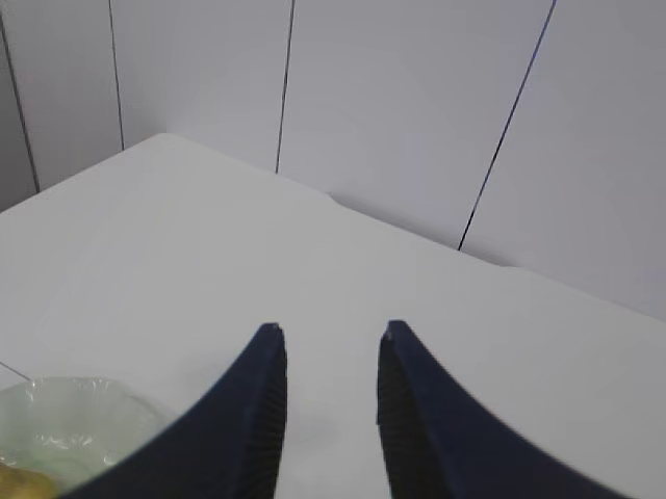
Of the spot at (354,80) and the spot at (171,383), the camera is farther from the spot at (354,80).
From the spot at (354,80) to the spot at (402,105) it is 94 millimetres.
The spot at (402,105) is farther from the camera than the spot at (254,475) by 789 millimetres.
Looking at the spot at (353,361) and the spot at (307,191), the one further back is the spot at (307,191).
